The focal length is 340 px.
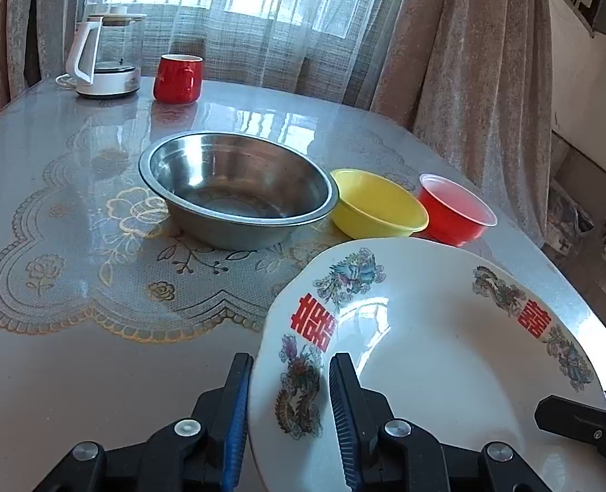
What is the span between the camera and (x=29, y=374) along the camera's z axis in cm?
13.9

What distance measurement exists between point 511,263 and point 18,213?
1.993 ft

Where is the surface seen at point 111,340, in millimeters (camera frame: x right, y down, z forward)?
(-117, 56, 179)

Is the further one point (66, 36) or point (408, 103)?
point (408, 103)

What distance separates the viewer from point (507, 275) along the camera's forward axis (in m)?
0.19

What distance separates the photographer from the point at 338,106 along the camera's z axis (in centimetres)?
87.9

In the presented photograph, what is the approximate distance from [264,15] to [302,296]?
3.616 ft

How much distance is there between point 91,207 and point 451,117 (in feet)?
3.42

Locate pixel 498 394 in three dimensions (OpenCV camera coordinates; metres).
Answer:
(0.112, 0.081, 0.156)

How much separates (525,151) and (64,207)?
5.047 feet

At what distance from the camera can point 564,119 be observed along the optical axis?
1.59 metres

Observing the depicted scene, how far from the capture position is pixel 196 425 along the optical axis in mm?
74

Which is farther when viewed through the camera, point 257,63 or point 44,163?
point 257,63

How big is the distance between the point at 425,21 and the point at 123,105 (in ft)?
3.10

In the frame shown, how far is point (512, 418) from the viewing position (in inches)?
5.71

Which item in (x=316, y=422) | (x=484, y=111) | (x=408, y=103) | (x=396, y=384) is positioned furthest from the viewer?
(x=408, y=103)

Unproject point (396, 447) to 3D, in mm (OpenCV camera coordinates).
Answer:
(23, 47, 68)

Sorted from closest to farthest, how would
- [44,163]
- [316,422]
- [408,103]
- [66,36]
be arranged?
[316,422] → [44,163] → [66,36] → [408,103]

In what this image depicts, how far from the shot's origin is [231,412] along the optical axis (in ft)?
0.27

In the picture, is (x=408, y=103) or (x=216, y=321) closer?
(x=216, y=321)

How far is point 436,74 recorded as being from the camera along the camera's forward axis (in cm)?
96.0

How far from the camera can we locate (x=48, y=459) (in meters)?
0.11

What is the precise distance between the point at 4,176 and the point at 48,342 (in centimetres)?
25.1
